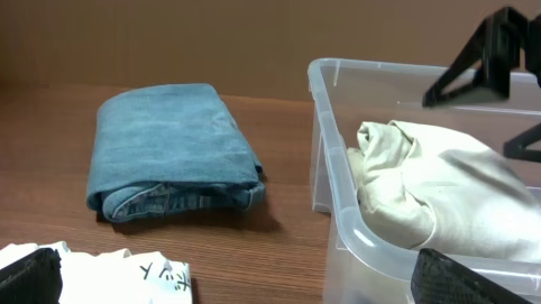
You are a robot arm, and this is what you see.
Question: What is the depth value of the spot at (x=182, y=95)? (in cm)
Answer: roughly 47.9 cm

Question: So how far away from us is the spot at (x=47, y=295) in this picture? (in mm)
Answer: roughly 86 mm

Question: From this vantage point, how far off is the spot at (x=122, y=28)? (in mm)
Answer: roughly 561 mm

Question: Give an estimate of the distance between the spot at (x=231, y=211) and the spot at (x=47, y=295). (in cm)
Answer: roughly 28.4 cm

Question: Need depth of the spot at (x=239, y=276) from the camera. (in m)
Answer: roughly 0.303 m

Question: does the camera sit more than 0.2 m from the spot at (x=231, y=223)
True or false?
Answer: true

